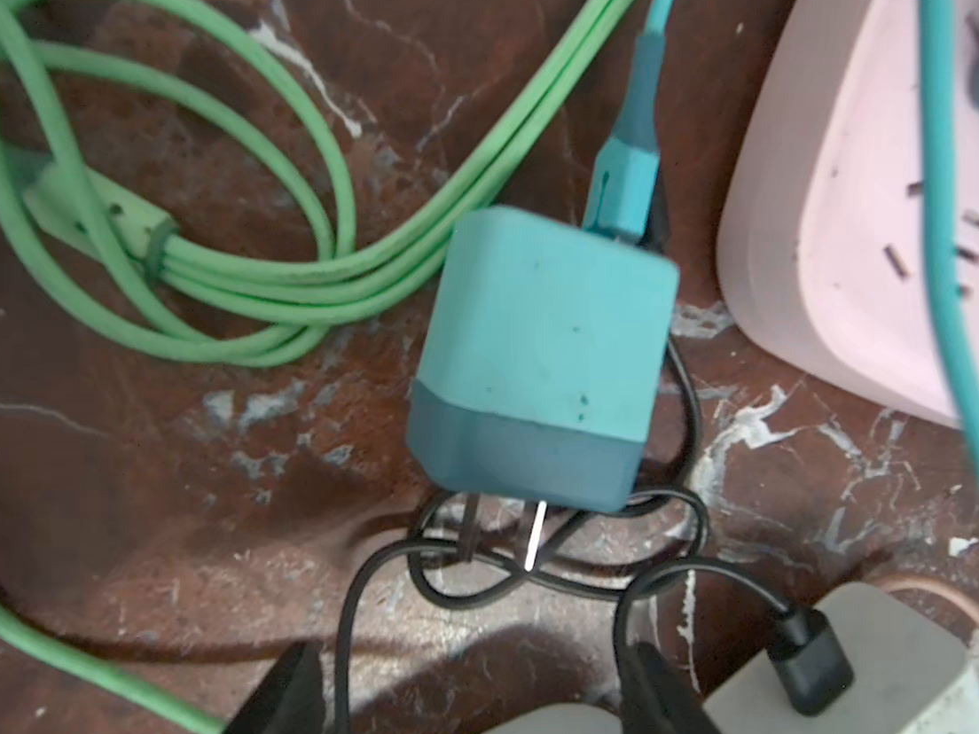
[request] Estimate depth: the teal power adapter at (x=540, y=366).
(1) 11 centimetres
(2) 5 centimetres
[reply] 1
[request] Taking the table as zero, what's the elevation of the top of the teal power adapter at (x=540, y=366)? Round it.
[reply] 3 centimetres.
